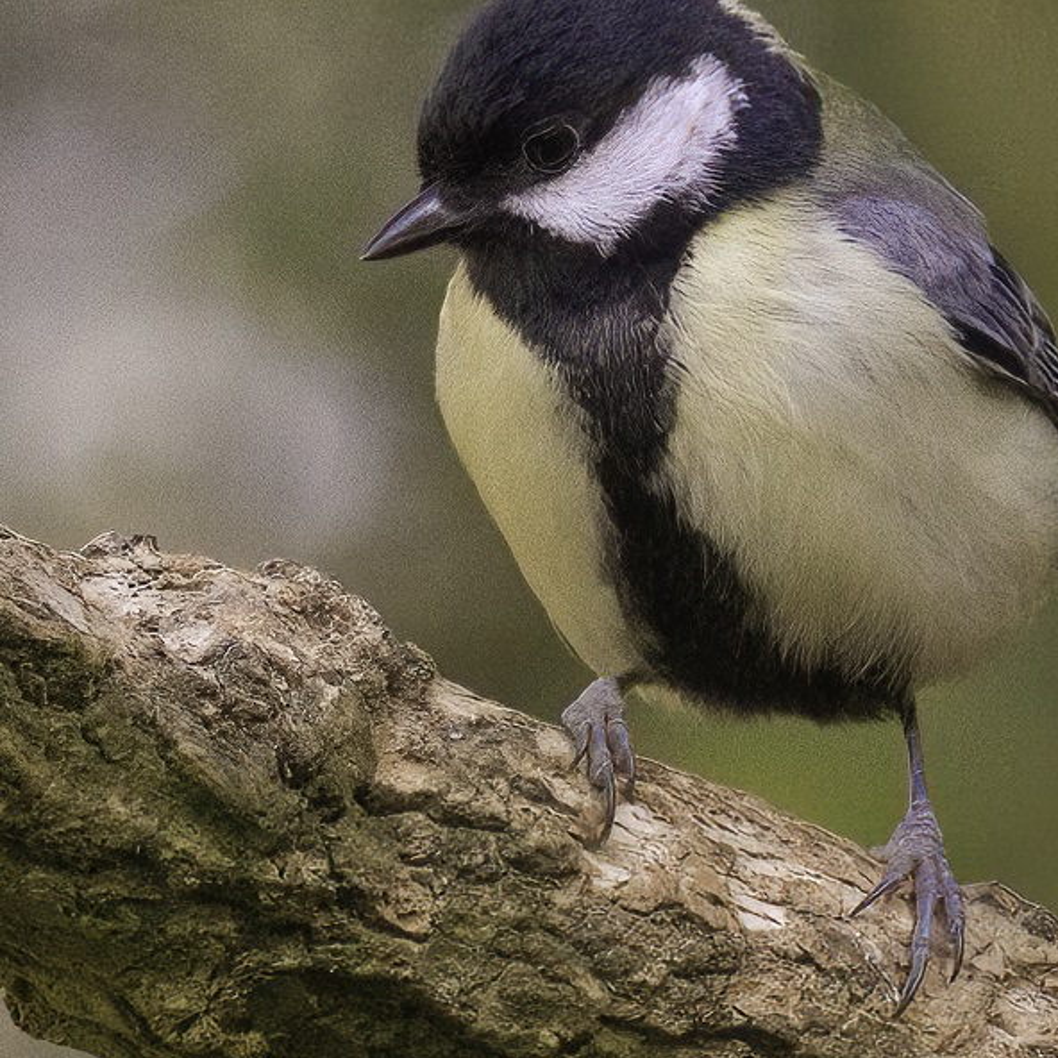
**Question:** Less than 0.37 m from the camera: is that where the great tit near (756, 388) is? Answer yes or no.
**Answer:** Yes

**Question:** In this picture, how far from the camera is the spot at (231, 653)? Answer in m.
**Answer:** 0.16 m

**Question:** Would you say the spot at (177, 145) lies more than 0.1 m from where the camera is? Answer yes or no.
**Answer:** Yes

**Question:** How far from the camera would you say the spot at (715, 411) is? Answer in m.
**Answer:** 0.19 m

